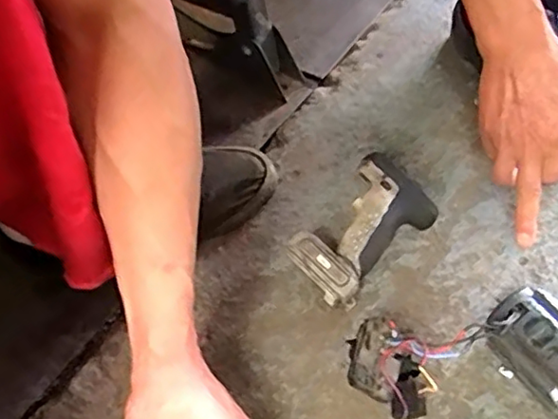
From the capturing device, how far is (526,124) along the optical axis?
0.499 meters

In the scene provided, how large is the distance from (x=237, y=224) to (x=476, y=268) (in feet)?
0.830

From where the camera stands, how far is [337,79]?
82.2cm

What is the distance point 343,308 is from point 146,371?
0.211m

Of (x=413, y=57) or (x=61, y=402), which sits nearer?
(x=61, y=402)

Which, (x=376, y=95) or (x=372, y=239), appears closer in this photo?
(x=372, y=239)

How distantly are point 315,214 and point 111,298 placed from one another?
0.225 meters

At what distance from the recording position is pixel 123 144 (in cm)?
42.1

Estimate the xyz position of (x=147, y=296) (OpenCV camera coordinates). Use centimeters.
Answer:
(-8.9, 6.1, 44.4)

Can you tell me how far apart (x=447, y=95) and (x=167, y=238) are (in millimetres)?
470

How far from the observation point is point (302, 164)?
72.8cm

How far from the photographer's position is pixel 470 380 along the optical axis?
530 mm

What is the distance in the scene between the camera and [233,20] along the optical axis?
0.767 metres

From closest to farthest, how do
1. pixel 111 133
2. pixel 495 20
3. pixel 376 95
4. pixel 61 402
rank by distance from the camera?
pixel 111 133, pixel 495 20, pixel 61 402, pixel 376 95

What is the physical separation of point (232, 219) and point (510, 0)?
343 millimetres

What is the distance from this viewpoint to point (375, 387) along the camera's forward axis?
1.644 ft

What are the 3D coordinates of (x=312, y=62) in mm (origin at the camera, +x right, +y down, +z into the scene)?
(48, -200, 853)

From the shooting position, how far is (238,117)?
0.808 meters

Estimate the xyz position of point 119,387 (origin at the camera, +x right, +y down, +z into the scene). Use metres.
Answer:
(-0.144, 0.163, 0.586)

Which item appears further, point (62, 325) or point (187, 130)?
point (62, 325)

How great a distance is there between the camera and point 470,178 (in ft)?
2.244

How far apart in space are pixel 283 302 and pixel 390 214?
140mm

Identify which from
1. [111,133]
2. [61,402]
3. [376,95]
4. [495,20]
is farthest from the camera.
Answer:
[376,95]
